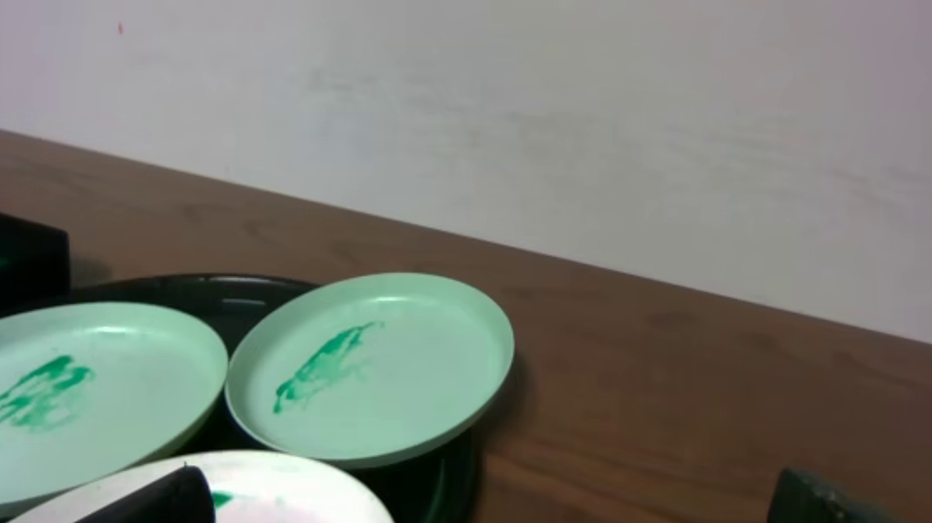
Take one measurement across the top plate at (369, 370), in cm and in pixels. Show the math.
Real size: about 17.9 cm
Edge pixels: (229, 406), (511, 336)
Apparent size = sqrt((511 - 229)^2 + (406 - 336)^2) = 291 px
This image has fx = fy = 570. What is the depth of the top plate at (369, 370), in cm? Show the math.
Distance from the camera = focal length * real size / apparent size = 570 * 17.9 / 291 = 35.1 cm
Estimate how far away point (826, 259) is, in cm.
53.7
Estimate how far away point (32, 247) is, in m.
0.459
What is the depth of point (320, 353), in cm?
38.9
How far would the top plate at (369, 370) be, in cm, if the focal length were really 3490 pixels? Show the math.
Distance from the camera = focal length * real size / apparent size = 3490 * 17.9 / 291 = 214.7 cm
